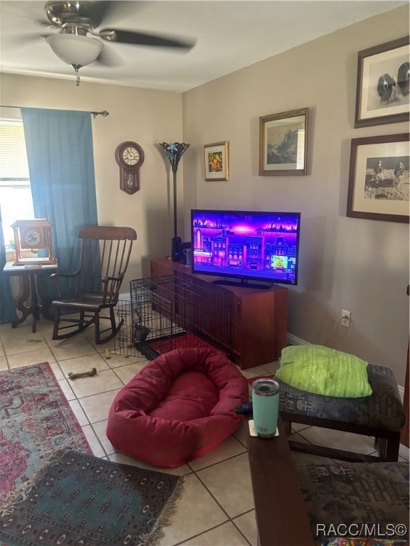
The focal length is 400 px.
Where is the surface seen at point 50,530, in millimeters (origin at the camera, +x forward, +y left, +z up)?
(1727, 672, -1117)

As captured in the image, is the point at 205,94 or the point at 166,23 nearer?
the point at 166,23

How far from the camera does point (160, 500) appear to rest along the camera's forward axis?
1.87 metres

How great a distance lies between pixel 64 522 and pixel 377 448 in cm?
164

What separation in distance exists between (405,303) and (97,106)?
3542mm

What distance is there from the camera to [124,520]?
1763 millimetres

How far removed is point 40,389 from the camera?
9.42ft

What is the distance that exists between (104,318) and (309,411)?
2448 millimetres

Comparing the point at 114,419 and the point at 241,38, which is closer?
the point at 114,419

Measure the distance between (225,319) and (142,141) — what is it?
7.95 ft

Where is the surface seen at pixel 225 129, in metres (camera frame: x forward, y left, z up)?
(4.04, -0.21, 1.46)

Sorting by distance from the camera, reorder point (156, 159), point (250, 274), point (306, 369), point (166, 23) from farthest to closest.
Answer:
point (156, 159)
point (250, 274)
point (166, 23)
point (306, 369)

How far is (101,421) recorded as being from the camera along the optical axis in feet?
8.14

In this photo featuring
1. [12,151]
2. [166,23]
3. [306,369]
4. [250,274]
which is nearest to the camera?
[306,369]

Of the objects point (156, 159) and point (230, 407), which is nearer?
point (230, 407)

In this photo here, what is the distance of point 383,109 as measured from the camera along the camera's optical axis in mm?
2529

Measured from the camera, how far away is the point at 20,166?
4.00 metres

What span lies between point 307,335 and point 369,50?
214 centimetres

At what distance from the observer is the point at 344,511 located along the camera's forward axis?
128 centimetres

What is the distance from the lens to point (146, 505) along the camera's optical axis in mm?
1839

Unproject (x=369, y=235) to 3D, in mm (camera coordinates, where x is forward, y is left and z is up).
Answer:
(2752, -1135, 259)

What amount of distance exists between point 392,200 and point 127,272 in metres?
3.08

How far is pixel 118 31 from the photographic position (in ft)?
8.73
